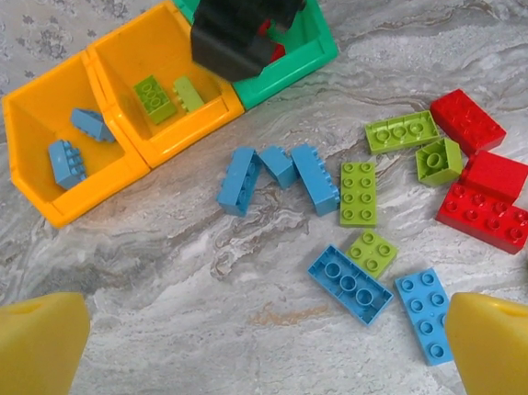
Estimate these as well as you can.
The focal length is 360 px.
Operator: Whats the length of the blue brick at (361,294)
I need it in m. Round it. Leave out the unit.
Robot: 0.06
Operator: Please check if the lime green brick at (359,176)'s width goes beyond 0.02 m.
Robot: Yes.
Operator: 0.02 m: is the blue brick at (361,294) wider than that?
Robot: Yes.
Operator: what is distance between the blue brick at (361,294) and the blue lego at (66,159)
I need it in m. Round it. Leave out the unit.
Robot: 0.35
